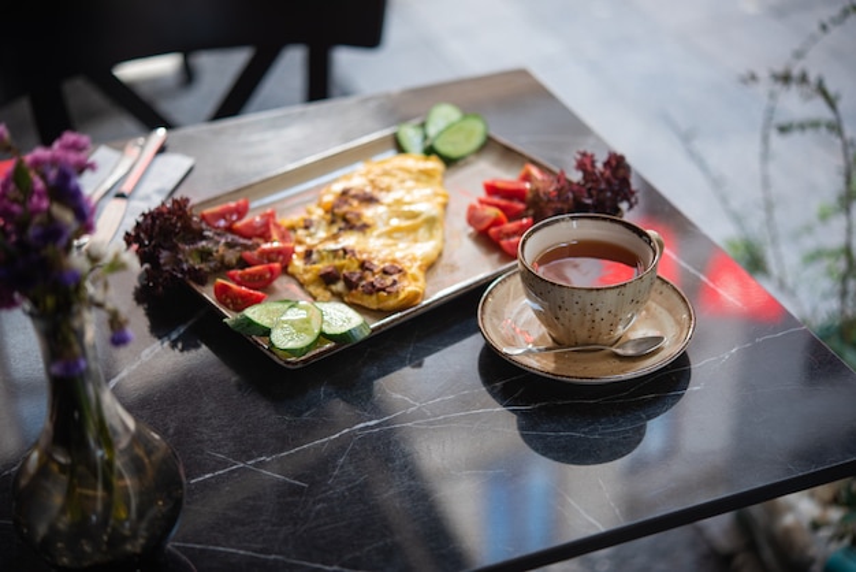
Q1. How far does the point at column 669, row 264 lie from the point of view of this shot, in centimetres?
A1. 117.9 cm.

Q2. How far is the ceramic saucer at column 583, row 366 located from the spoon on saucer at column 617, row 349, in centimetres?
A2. 2.8 cm.

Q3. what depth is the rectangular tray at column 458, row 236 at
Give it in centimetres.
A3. 122.2 cm.

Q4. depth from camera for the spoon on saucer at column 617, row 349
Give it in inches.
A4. 42.5 in.

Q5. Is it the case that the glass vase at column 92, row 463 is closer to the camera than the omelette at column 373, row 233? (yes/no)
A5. Yes.

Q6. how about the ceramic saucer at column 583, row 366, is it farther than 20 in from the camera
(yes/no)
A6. Yes.

